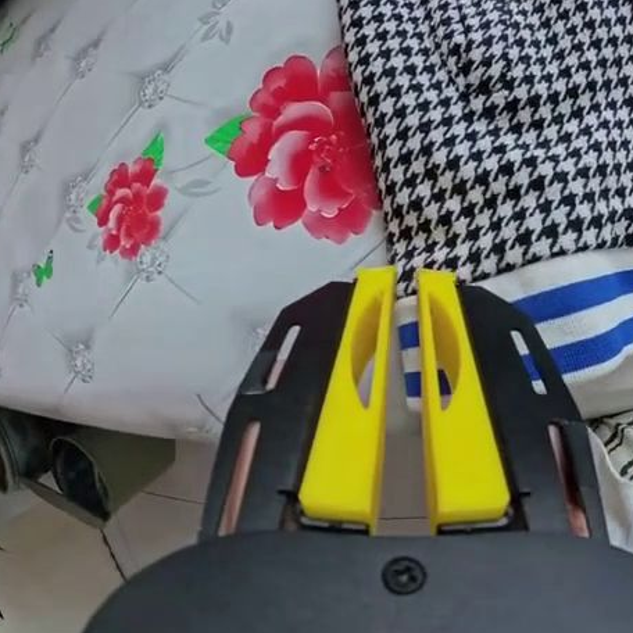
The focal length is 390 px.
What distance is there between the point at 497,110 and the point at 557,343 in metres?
0.164

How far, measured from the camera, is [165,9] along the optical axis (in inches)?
14.39

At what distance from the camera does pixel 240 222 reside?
34.5 cm

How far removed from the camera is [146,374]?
400 millimetres

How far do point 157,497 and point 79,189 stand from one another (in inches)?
71.73

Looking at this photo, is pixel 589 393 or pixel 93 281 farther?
pixel 93 281

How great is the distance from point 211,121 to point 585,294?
357mm

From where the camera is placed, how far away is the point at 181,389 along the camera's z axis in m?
0.387

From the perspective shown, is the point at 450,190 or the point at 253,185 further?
the point at 253,185

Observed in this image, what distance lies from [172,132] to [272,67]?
0.402ft

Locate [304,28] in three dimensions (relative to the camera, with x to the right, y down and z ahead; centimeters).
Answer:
(-2.5, -26.5, 30.8)

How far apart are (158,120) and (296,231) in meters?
0.209

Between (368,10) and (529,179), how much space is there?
17.8 cm

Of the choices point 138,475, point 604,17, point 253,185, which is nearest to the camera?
point 604,17

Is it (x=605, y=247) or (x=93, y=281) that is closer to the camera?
(x=605, y=247)

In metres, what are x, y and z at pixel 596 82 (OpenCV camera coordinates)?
(0.187, -0.163, 0.191)

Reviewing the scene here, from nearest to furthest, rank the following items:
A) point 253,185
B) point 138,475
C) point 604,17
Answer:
point 604,17 → point 253,185 → point 138,475

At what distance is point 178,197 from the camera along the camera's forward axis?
369 millimetres

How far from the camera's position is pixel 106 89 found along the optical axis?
0.403 m

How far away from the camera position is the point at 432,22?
237mm

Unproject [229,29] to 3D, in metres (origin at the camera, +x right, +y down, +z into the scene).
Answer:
(-0.106, -0.285, 0.337)

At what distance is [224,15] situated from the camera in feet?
1.109

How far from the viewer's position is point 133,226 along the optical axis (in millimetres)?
391
